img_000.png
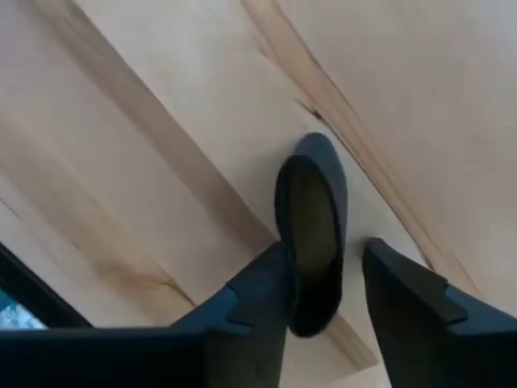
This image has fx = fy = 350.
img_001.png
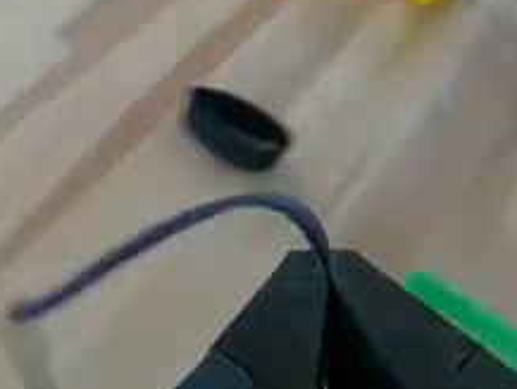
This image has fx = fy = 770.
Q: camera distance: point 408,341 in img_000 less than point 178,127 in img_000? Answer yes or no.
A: yes
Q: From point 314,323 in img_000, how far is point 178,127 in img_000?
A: 2.8 in
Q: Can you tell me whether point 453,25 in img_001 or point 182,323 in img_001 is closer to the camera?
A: point 182,323 in img_001
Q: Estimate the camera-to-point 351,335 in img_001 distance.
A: 3.3 in
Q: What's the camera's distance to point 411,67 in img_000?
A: 3.3 in
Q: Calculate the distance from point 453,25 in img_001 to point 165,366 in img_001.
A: 11.8 in
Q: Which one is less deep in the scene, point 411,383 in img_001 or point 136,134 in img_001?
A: point 411,383 in img_001
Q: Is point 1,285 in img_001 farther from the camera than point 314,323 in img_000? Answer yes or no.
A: yes
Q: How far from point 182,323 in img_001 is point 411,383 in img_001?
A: 9.9 in
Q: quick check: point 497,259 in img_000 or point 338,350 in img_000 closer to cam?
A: point 497,259 in img_000
